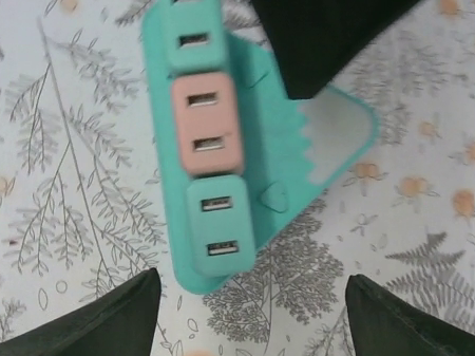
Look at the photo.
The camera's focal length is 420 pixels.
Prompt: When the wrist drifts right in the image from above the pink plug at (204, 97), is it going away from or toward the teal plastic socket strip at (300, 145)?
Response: Toward

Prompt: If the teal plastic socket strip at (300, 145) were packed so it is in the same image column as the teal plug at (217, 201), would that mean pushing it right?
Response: No

